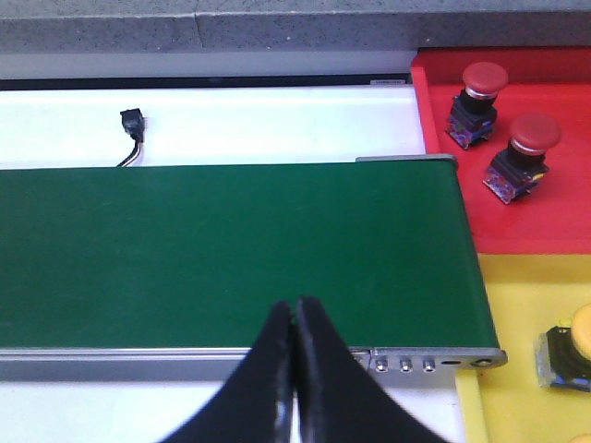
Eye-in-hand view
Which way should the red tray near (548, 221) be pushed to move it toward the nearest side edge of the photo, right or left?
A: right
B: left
A
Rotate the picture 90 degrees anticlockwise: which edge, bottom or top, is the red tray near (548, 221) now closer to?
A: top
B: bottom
A
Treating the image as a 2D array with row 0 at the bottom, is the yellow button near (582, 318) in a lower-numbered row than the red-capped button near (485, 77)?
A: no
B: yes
B
